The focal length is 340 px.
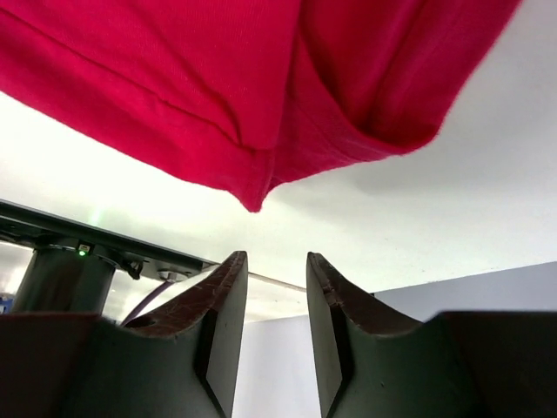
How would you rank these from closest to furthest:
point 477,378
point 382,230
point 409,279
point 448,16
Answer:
1. point 477,378
2. point 448,16
3. point 382,230
4. point 409,279

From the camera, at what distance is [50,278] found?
24.0cm

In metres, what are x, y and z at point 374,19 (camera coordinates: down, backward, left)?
(-0.048, -0.088, -0.026)

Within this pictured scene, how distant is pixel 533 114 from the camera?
0.371ft

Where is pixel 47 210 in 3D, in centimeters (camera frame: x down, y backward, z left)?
(0.2, -23.4, 15.7)

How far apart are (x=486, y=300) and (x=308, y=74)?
269mm

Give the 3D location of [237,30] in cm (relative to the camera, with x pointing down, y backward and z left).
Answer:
(-4.8, -9.3, 1.0)

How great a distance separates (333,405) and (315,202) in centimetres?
12.3

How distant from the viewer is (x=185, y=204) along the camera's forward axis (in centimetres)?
20.4

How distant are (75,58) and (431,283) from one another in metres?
0.312

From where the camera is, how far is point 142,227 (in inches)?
9.72

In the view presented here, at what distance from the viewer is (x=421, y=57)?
0.312 feet

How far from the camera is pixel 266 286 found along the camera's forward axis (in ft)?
1.181

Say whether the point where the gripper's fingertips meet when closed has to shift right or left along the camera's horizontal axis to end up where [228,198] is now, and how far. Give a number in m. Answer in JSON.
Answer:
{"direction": "left", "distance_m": 0.026}

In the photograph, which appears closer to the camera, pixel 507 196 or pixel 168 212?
pixel 507 196

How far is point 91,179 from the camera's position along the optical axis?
18.7 centimetres

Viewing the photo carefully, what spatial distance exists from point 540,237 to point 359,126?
0.154 m

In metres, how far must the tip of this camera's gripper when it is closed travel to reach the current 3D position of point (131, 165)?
0.085

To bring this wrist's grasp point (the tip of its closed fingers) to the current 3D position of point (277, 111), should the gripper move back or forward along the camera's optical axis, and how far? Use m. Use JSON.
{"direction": "back", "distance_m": 0.036}

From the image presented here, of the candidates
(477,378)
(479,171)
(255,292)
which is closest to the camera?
(477,378)

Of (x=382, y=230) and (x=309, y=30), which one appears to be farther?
(x=382, y=230)

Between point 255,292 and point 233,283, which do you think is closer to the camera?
point 233,283

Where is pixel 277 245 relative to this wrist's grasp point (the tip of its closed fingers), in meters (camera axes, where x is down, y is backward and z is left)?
(0.007, -0.104, -0.001)

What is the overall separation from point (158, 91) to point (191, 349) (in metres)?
0.093

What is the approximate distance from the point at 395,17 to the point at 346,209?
115 millimetres

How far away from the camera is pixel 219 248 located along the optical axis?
27.4 centimetres

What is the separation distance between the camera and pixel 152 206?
8.37 inches
